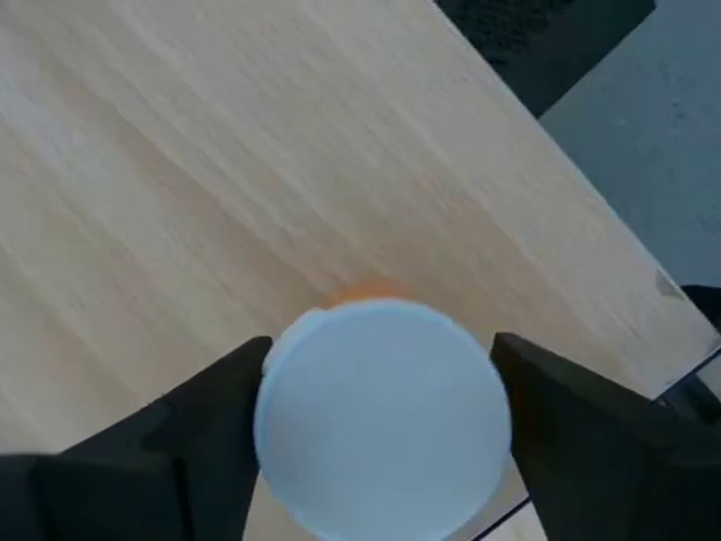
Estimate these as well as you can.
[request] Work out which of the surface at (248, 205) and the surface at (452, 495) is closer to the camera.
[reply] surface at (452, 495)
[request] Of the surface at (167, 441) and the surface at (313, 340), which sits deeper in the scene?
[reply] surface at (313, 340)
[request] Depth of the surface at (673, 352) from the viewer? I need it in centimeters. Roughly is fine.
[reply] 14
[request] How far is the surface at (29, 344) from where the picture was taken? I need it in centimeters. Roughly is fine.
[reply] 15
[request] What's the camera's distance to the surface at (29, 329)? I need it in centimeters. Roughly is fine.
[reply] 15
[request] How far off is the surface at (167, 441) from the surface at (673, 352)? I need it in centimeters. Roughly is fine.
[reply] 14
